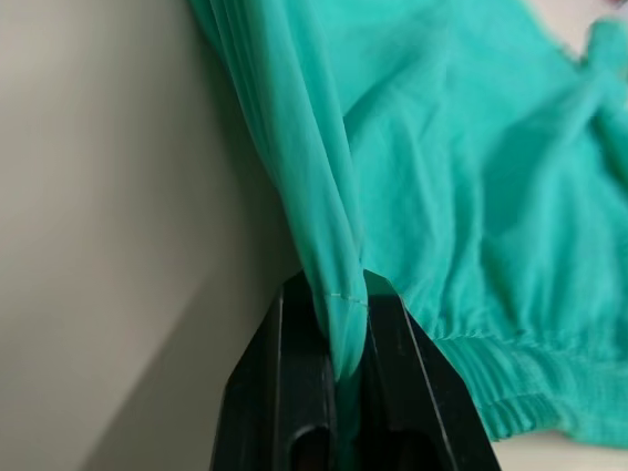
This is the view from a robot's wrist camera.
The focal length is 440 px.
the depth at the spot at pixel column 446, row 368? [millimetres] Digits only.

63

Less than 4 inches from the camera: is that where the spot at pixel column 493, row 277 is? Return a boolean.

false

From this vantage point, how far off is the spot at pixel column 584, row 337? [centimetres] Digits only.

14.4

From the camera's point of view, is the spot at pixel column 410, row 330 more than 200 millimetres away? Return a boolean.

false

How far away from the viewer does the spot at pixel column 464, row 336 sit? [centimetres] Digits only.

12.0

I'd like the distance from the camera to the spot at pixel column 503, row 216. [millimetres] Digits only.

147

